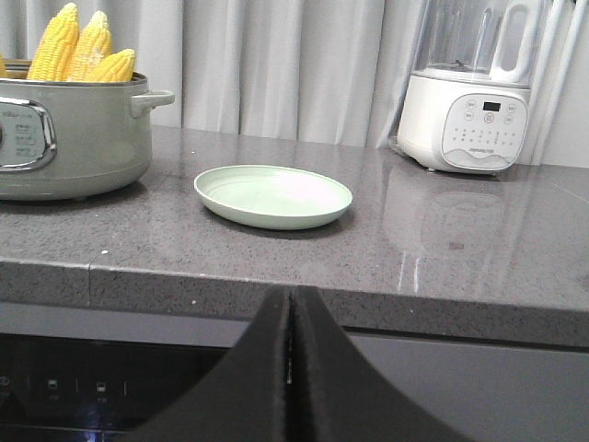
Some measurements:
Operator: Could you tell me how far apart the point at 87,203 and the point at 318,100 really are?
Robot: 595 mm
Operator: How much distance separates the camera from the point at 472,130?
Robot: 795 mm
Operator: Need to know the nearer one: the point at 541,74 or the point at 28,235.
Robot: the point at 28,235
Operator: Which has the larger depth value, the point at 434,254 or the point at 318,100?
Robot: the point at 318,100
